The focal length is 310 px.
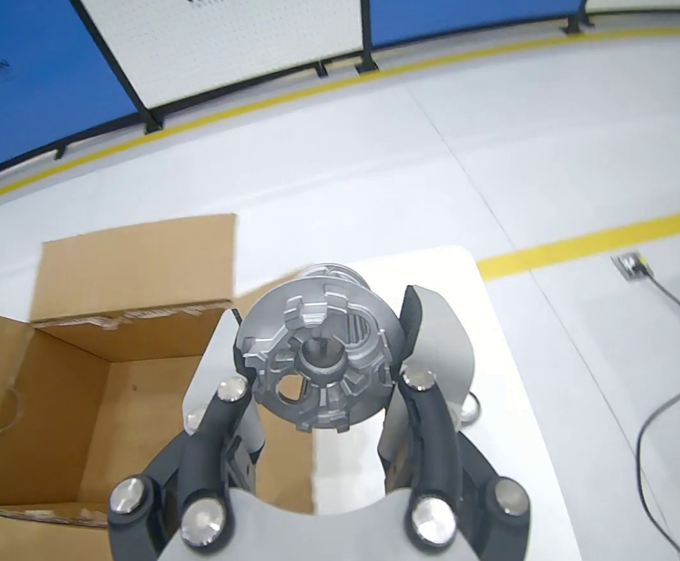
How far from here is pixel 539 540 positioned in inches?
12.65

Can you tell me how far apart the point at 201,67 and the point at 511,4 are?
203.6 cm

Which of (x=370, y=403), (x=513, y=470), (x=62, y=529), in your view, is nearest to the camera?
(x=370, y=403)

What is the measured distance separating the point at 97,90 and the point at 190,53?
65.8 cm

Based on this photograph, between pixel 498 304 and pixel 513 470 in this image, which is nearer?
pixel 513 470

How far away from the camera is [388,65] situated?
207.8 cm

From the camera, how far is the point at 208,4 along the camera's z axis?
5.510 feet

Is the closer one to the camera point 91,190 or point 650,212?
point 650,212

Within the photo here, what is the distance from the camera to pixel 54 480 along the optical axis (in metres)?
0.381

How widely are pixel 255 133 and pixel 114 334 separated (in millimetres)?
1779

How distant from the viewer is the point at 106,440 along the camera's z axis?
1.418 ft

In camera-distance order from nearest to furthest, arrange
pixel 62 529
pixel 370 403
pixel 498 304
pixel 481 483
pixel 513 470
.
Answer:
pixel 481 483 → pixel 370 403 → pixel 62 529 → pixel 513 470 → pixel 498 304

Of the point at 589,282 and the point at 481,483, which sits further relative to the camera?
the point at 589,282

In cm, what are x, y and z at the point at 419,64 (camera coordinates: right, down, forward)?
(52.4, -142.5, 203.6)

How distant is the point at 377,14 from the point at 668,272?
203.0 cm

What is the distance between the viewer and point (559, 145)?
1.508 meters

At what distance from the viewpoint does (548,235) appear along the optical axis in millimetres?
1244

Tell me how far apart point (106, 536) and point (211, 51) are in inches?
93.97

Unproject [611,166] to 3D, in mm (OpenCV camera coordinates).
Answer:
(1265, -532, 1398)

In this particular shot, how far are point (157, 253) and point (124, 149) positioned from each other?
2179 millimetres

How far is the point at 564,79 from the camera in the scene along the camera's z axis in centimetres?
179.0

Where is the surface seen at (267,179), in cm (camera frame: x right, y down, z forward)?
(-38.5, -52.7, 164.7)

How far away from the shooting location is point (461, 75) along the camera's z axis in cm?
192.4
